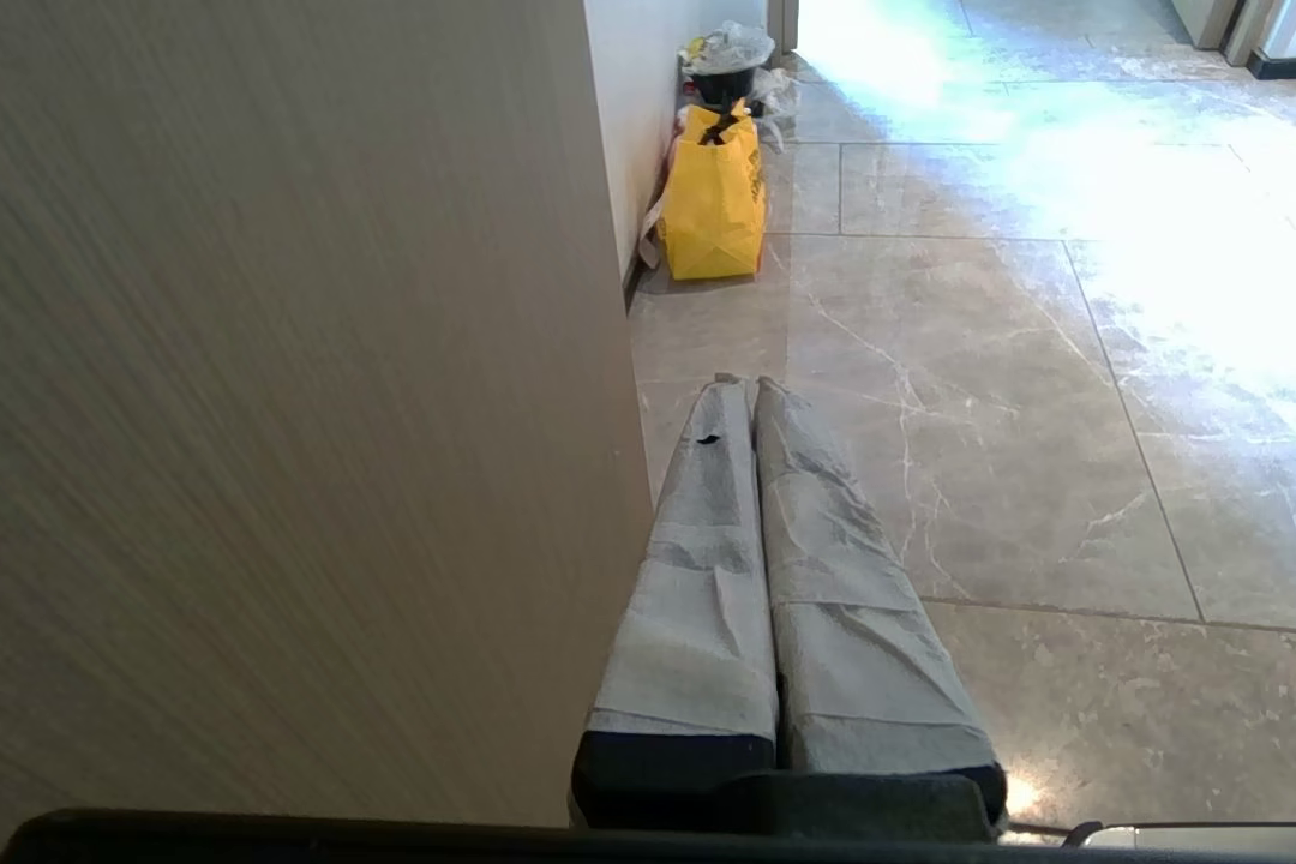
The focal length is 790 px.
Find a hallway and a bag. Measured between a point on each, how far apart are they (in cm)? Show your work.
Hallway: at (1092, 292), depth ≈ 133.3 cm
Bag: at (714, 190), depth ≈ 127.4 cm
Gap in the image plane ≈ 66.7 cm
Depth gap = 133.3 − 127.4 = 5.9 cm
Distance = √(gap in the image plane² + depth gap²) = √(66.7² + 5.9²) = 67.0 cm
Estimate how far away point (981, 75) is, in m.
2.047
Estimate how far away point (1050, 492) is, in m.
1.019
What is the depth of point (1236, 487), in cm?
100.7
